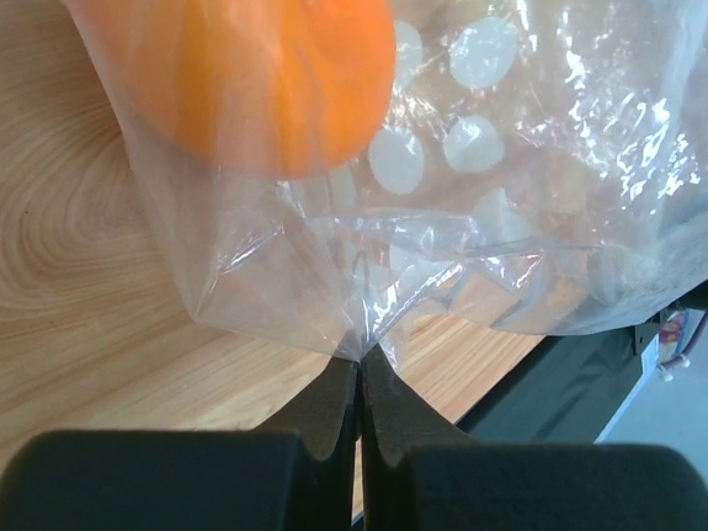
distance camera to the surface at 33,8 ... 0.126 m.
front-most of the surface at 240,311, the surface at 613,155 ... The surface at 240,311.
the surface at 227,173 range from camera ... 0.135 m.
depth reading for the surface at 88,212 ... 0.139 m.
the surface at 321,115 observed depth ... 0.132 m.
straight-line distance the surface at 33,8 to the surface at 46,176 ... 0.043 m.
